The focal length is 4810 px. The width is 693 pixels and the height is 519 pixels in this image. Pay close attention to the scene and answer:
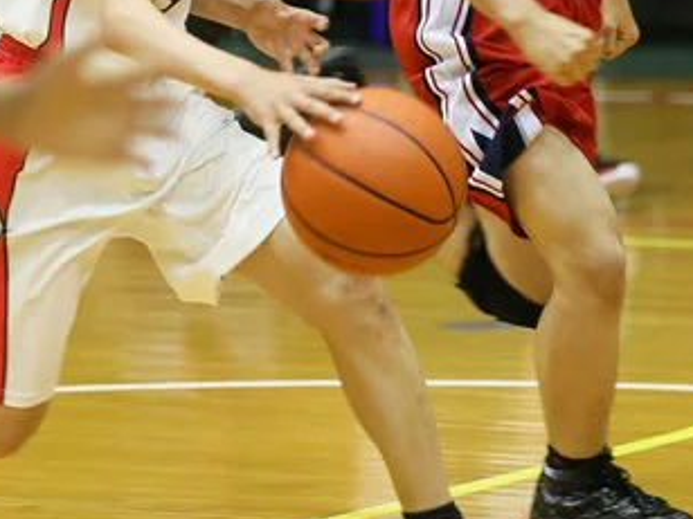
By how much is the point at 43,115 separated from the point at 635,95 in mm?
17567

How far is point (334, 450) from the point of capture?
10.2 m

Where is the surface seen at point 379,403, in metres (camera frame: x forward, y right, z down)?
(7.74, 0.05, 0.23)

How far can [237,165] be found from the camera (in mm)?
7926

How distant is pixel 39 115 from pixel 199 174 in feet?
11.3

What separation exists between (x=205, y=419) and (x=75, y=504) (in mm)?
1446

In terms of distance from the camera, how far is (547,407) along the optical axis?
8919 mm

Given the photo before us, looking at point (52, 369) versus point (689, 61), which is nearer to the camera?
point (52, 369)

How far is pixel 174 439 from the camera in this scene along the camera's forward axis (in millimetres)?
10366

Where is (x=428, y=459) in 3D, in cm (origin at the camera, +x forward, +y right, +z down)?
(782, 13, 33)

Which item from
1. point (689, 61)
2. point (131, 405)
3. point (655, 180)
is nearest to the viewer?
point (131, 405)

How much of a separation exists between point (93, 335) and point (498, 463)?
289 centimetres

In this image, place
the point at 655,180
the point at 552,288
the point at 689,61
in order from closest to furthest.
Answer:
the point at 552,288
the point at 655,180
the point at 689,61

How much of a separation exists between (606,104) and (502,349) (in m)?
9.28

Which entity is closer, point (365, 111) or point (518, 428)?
point (365, 111)

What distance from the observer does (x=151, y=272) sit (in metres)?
14.6

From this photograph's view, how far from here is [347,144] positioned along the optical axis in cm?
698

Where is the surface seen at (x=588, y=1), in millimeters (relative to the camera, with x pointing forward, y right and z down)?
(8990, 451, -483)

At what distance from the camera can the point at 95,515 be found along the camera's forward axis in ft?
30.0

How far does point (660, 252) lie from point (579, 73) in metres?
7.33

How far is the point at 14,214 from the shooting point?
7.91 metres

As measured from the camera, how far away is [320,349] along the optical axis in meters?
12.4

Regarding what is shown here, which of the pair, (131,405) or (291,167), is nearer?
(291,167)
